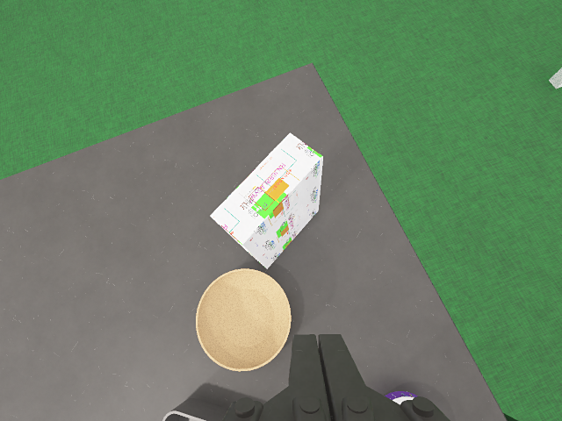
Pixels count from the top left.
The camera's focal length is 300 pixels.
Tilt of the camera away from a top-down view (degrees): 19
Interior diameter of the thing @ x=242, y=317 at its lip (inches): 4.9
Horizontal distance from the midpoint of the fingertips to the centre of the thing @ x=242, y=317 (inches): 3.6
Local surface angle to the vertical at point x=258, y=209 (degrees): 90
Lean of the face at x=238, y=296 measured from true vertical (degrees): 89
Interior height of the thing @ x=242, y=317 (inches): 1.1
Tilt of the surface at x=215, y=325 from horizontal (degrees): 33
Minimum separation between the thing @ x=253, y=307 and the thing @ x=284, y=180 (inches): 0.3
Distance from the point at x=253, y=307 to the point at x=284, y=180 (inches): 8.6
